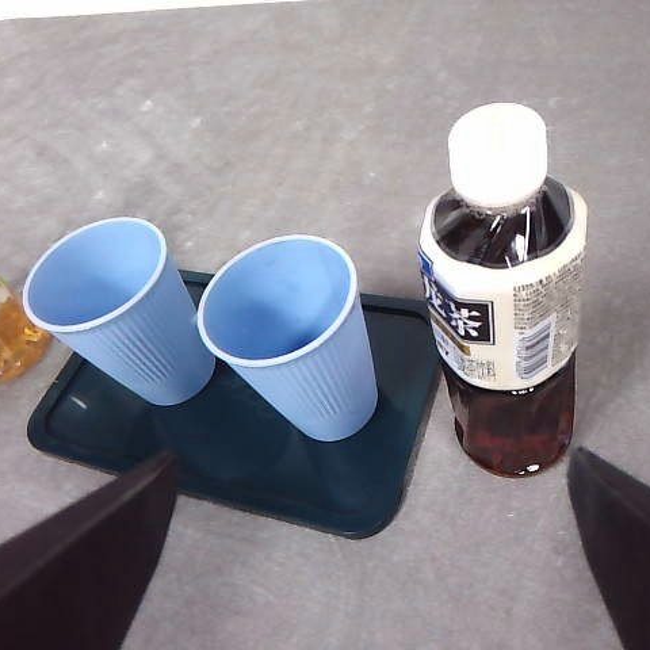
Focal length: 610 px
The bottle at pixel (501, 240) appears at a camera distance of 8.1 inches.
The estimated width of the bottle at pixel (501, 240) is 2.2 inches.
